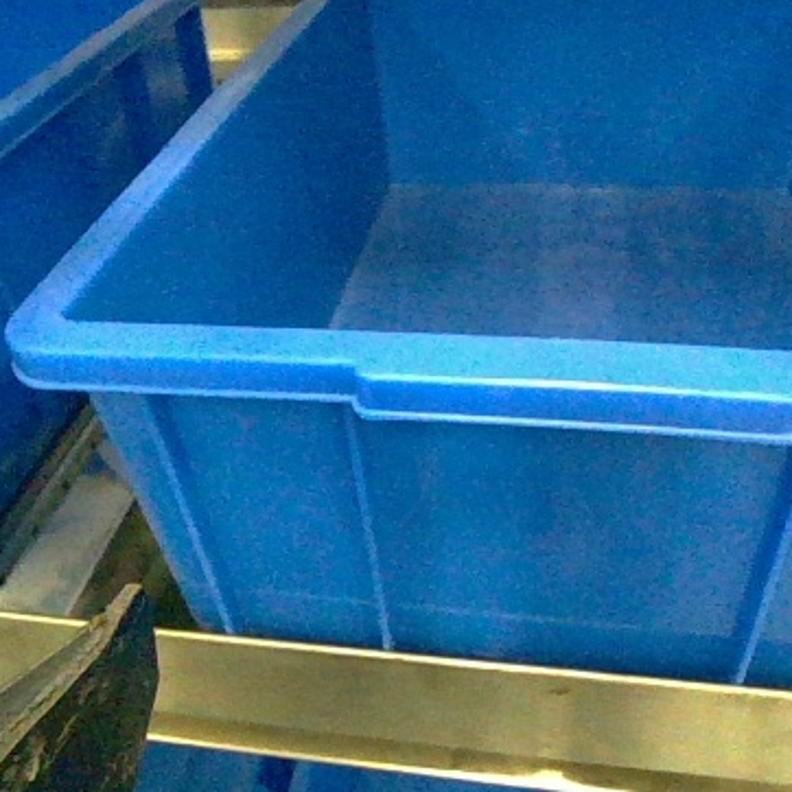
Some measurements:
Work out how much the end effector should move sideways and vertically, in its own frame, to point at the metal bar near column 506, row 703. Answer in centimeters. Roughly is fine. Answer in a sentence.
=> To center the metal bar near column 506, row 703 on the tool axis, the gripper moves 2 centimeters to the right and 18 centimeters down.
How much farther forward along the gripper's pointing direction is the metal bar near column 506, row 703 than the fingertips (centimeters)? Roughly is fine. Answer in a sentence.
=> Depth-wise, along the approach, the metal bar near column 506, row 703 lies in front of the fingers by 16 centimeters.
